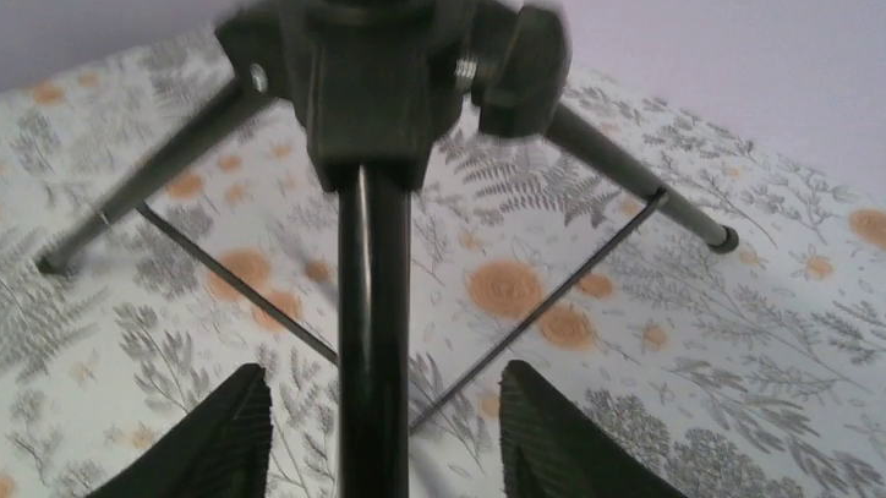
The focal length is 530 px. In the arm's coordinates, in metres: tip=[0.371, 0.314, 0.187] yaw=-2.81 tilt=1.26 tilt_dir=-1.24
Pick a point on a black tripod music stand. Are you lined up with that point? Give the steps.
Black tripod music stand: pixel (367, 44)
Where the gripper would land, going straight down: (389, 395)
Offset right in the image ≈ -0.003 m
Offset up in the image ≈ 0.043 m
Image right, in the arm's axes = (cos(yaw), sin(yaw)) = (cos(-2.81), sin(-2.81)) = (-0.946, -0.326)
Image up, in the arm's axes = (-sin(yaw), cos(yaw)) = (0.326, -0.946)
Move = offset right · image right + offset up · image up = -0.003 · (-0.946, -0.326) + 0.043 · (0.326, -0.946) = (0.017, -0.040) m
Goal = tip + move = (0.371, 0.314) + (0.017, -0.040) = (0.388, 0.274) m
Distance to move = √(0.017² + (-0.040)²) = 0.043 m
Lined up (within 0.02 m)? 0.043 ≥ 0.02, so no
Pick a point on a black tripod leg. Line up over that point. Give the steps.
Black tripod leg: pixel (573, 133)
Where the gripper would land, going straight down: (389, 395)
Offset right in the image ≈ 0.067 m
Offset up in the image ≈ 0.114 m
Image right, in the arm's axes = (cos(yaw), sin(yaw)) = (cos(-2.81), sin(-2.81)) = (-0.946, -0.326)
Image up, in the arm's axes = (-sin(yaw), cos(yaw)) = (0.326, -0.946)
Move = offset right · image right + offset up · image up = 0.067 · (-0.946, -0.326) + 0.114 · (0.326, -0.946) = (-0.026, -0.130) m
Goal = tip + move = (0.371, 0.314) + (-0.026, -0.130) = (0.345, 0.184) m
Distance to move = √((-0.026)² + (-0.130)²) = 0.133 m
Lined up to begin with (within 0.02 m)? 0.133 ≥ 0.02, so no
